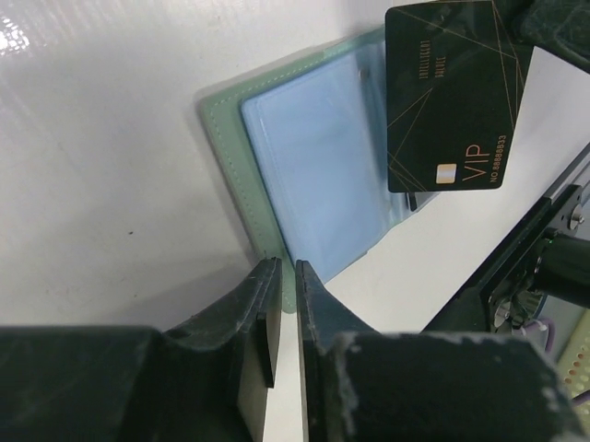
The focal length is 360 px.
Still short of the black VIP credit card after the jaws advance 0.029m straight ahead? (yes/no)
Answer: Yes
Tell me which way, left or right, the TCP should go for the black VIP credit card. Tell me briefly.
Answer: That's right.
